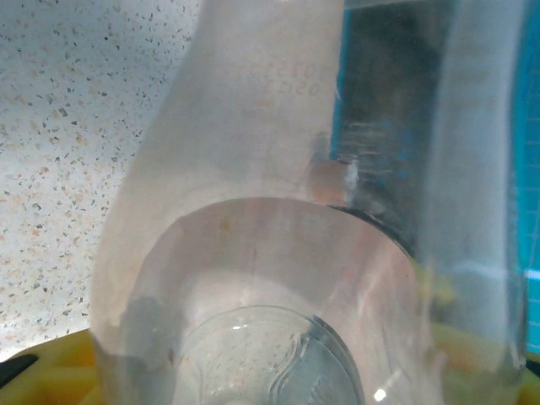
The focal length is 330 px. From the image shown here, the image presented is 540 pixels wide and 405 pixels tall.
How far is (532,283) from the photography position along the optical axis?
20.62 inches

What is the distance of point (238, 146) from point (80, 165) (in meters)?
0.092

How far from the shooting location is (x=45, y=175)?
0.558 ft

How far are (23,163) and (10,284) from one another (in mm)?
60

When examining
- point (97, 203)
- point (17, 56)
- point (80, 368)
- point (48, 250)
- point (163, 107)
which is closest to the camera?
point (80, 368)

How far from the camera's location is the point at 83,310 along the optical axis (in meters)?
0.198

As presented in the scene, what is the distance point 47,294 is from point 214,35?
220 mm

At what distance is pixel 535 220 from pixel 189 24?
0.590 m

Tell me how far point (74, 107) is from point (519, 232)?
0.639 metres

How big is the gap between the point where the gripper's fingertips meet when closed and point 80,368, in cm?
4.9

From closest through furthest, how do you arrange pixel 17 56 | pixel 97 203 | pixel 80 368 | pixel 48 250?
pixel 80 368
pixel 17 56
pixel 48 250
pixel 97 203

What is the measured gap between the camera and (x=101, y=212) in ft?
0.663

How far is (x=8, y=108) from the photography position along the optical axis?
15.2cm

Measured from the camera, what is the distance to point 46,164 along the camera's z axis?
170 mm

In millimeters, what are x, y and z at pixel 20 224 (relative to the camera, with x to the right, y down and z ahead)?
(-125, 11, 162)

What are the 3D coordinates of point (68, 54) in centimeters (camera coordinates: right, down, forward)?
(-10.8, -7.9, 17.4)

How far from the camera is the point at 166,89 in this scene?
23.8cm

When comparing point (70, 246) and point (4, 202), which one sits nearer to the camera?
point (4, 202)

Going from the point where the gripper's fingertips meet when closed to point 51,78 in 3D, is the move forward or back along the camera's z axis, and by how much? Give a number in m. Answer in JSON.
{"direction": "forward", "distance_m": 0.074}

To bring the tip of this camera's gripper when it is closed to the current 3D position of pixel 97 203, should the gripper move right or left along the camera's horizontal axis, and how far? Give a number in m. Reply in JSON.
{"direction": "left", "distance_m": 0.106}

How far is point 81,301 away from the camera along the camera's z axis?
0.196m

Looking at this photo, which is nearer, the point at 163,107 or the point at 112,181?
the point at 112,181

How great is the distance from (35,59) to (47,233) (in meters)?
0.088

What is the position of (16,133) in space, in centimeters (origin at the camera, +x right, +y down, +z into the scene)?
(-12.2, -3.3, 15.6)

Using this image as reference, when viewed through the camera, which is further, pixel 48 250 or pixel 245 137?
pixel 245 137

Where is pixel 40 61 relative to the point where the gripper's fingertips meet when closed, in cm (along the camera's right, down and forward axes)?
(-11.6, -10.5, 6.9)

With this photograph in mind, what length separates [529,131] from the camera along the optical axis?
0.533 meters
